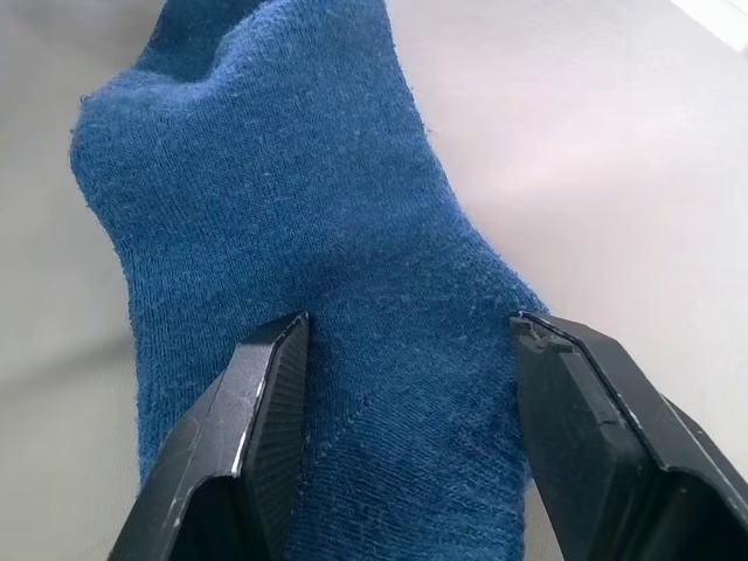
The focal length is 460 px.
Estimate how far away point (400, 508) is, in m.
0.086
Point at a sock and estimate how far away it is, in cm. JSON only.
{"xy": [261, 175], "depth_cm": 10.6}
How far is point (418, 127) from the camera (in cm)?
11.9
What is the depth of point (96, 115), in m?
0.104
